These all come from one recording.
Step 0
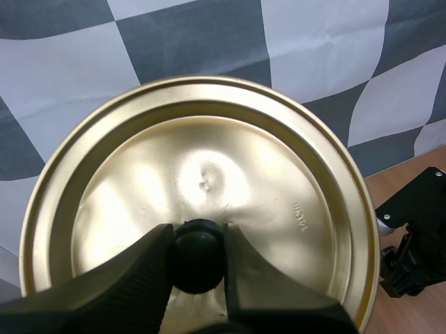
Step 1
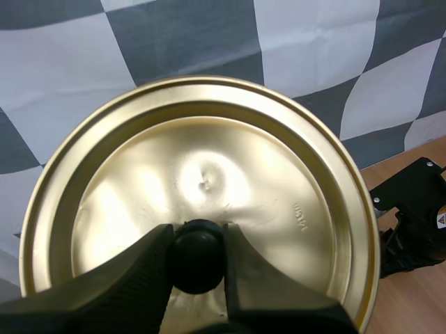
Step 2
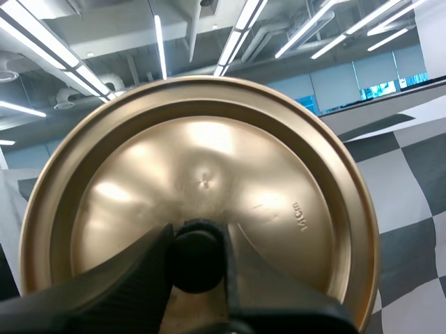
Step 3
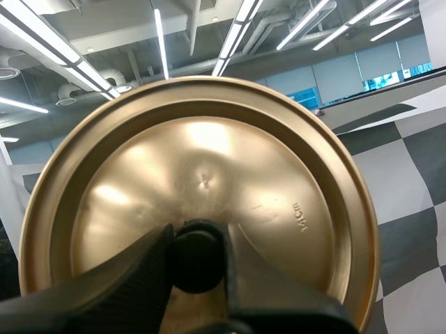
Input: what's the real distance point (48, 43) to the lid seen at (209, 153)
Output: ~265.6 cm
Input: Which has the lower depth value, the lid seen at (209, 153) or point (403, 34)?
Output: The lid seen at (209, 153) is nearer the lens.
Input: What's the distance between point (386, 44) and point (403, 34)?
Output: About 35.4 cm.
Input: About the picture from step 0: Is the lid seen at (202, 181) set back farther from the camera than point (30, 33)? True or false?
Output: False.
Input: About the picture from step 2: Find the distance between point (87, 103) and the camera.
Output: The camera is 403.1 cm from point (87, 103).
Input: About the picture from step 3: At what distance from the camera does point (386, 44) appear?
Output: Estimated at 500.1 cm.
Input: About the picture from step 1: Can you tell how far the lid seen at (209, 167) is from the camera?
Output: Maybe 14.2 cm.
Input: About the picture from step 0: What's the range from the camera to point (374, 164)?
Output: Point (374, 164) sits about 55.5 cm away.
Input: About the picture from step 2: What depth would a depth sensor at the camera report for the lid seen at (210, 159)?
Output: 14.2 cm or so.
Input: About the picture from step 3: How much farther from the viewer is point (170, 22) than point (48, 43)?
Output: Roughly 61.6 cm farther from the camera.
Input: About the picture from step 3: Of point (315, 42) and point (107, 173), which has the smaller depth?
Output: Point (107, 173), it seems.
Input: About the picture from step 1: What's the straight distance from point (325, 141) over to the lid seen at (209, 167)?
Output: ~6.0 cm
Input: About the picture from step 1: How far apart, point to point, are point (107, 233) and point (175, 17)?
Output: I'd say 24.9 cm.
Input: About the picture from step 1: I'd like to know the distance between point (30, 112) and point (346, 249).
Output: Estimated: 36.1 cm.
